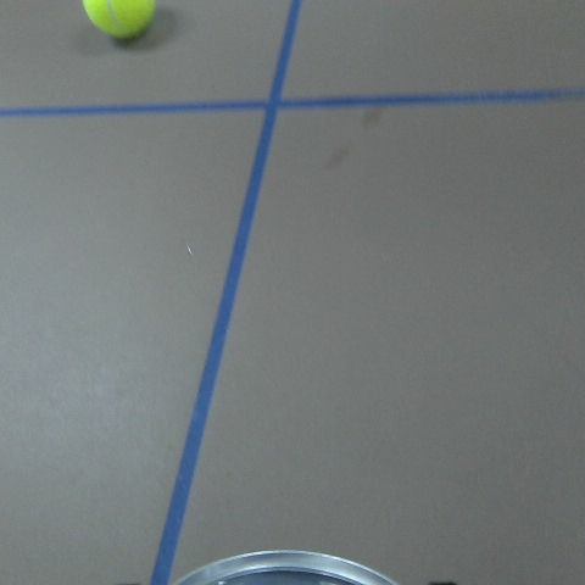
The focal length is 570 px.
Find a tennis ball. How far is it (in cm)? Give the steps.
Location: (123, 18)
Edges: (90, 19), (151, 19)
Span in the image = 151 - 90 = 61 px
Actual span ≈ 6.1 cm
Depth = focal length * actual span / span in the image = 570 * 6.1 / 61 = 57.0 cm
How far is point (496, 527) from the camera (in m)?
0.287
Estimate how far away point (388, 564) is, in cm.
28.8
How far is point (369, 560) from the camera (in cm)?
29.1
